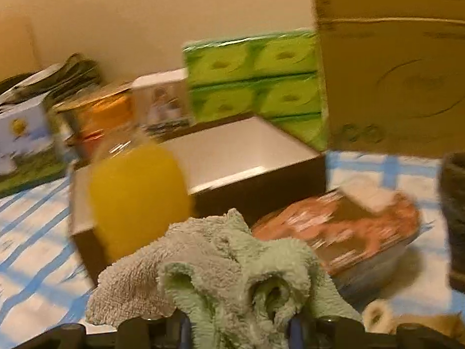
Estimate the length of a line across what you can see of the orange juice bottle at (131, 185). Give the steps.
Actual span ≈ 7.6 cm
Edge pixels: (92, 206), (177, 163)
Apparent span = √((177 - 92)² + (206 - 163)²) = 95 px
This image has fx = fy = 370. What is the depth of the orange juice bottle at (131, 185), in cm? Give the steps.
Depth = focal length × actual span / apparent span = 370 × 7.6 / 95 = 29.6 cm
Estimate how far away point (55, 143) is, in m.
0.809
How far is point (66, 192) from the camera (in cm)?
77.6
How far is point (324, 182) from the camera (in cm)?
48.9
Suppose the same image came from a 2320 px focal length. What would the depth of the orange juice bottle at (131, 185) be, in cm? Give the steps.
Depth = focal length × actual span / apparent span = 2320 × 7.6 / 95 = 185.6 cm
